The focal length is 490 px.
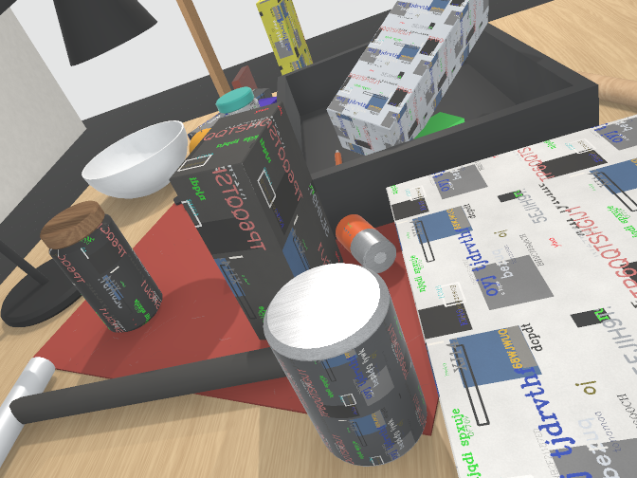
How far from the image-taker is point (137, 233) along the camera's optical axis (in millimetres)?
689

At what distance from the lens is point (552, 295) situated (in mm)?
296

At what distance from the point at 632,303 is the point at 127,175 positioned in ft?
2.135

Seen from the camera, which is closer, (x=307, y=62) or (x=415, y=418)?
(x=415, y=418)

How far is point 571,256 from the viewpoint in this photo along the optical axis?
0.316 meters

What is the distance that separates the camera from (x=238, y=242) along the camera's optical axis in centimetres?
35.7

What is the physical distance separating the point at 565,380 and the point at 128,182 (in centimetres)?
65.0

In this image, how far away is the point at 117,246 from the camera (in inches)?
18.14

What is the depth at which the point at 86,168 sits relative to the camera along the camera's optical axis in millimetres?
798

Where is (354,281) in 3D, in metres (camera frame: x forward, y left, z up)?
(0.279, -0.020, -0.024)

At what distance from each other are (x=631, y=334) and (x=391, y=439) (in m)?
0.138

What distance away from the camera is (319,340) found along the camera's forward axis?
0.821 feet

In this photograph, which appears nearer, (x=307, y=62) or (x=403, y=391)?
(x=403, y=391)

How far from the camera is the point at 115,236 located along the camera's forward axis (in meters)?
0.461

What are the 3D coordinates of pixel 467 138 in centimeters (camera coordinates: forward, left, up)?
(45.8, -13.6, 9.2)

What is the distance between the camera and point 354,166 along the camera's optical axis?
0.467 meters

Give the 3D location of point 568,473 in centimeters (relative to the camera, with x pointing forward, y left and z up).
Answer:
(21.8, -10.6, -10.0)

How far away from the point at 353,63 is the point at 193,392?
1.948 feet

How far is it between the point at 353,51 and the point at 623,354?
0.642 m

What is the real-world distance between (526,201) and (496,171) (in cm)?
5.3
